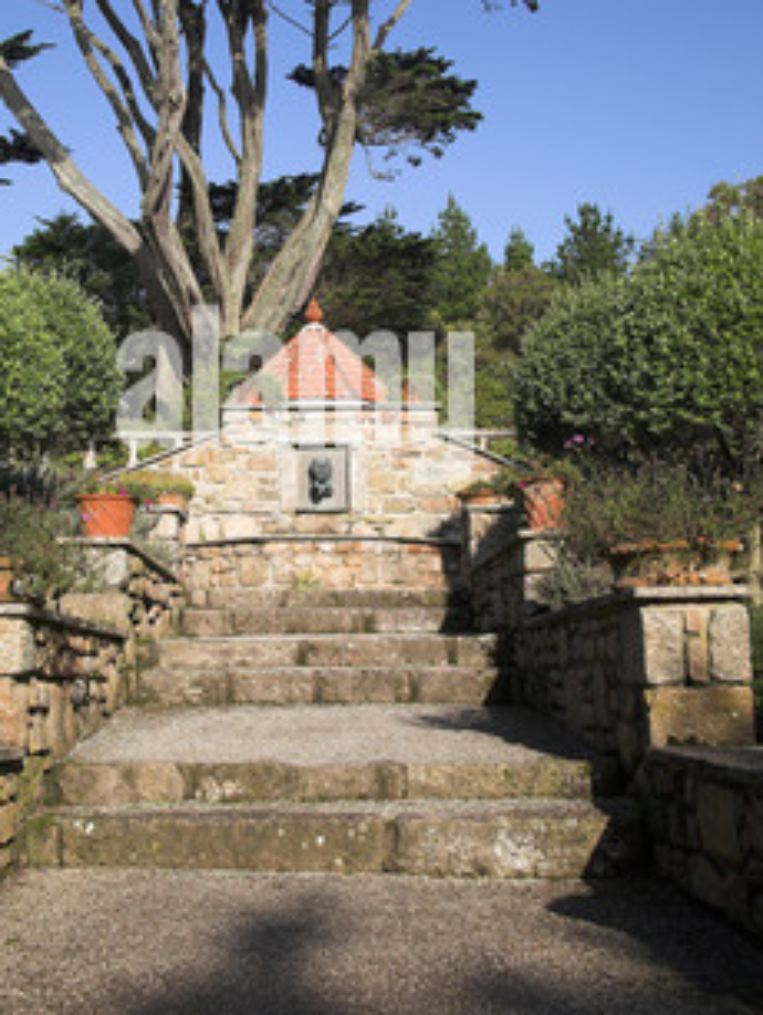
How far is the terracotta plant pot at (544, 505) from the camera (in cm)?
744.1
